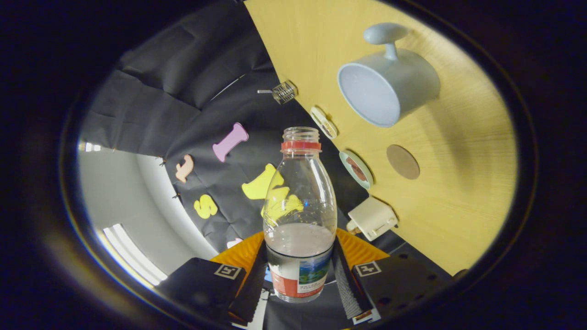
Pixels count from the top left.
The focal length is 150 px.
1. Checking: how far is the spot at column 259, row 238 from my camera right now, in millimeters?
115 millimeters.
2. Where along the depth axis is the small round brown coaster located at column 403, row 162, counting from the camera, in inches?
Looks like 10 inches.
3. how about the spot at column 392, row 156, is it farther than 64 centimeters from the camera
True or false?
False.
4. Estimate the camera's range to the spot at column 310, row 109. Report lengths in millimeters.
Roughly 599 millimeters from the viewpoint.
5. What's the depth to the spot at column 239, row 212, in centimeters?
I'd estimate 96 centimeters.
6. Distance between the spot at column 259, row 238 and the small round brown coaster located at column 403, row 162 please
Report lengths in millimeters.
Somewhere around 298 millimeters.
